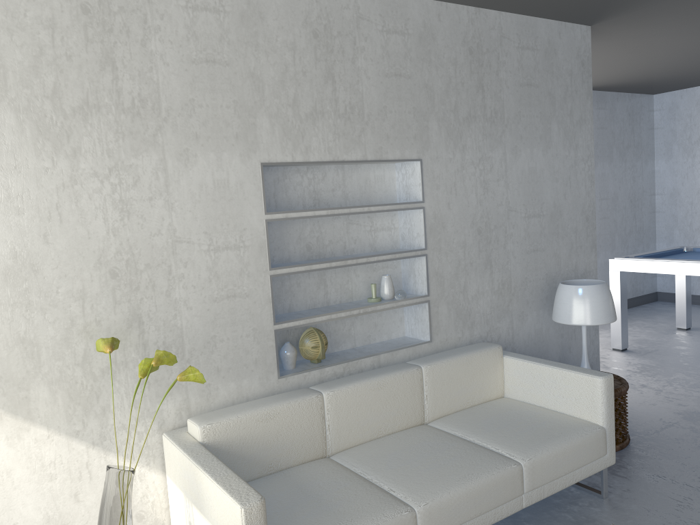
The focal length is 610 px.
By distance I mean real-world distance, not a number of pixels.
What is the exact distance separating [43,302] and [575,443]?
7.44 ft

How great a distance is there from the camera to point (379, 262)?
3.07 meters

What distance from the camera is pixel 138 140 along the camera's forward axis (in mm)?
2397

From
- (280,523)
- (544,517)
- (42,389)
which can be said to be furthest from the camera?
(544,517)

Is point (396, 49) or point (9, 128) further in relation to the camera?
point (396, 49)

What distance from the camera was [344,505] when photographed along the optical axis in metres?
2.20

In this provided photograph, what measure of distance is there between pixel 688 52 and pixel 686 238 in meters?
2.85

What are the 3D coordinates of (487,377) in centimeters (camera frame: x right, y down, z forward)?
(73, 61, 321)

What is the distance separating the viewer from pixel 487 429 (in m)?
2.81

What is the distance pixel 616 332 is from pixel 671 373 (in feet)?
2.45

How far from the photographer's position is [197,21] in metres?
2.50

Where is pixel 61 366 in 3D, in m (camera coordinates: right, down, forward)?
(-1.08, 0.39, 2.28)

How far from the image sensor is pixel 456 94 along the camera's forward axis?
3315 mm

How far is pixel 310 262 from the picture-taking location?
9.68 ft

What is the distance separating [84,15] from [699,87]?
22.3 ft

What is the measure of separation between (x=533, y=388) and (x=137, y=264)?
2035mm

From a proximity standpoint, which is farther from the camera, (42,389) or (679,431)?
(679,431)

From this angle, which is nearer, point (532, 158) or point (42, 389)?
point (42, 389)

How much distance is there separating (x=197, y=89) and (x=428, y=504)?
73.8 inches

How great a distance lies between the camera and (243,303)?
2.68 metres

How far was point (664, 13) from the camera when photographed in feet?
12.3

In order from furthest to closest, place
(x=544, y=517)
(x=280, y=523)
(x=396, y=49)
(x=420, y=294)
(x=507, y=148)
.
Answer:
1. (x=507, y=148)
2. (x=420, y=294)
3. (x=396, y=49)
4. (x=544, y=517)
5. (x=280, y=523)

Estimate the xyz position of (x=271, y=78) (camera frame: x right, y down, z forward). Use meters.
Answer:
(-0.35, -0.82, 2.70)
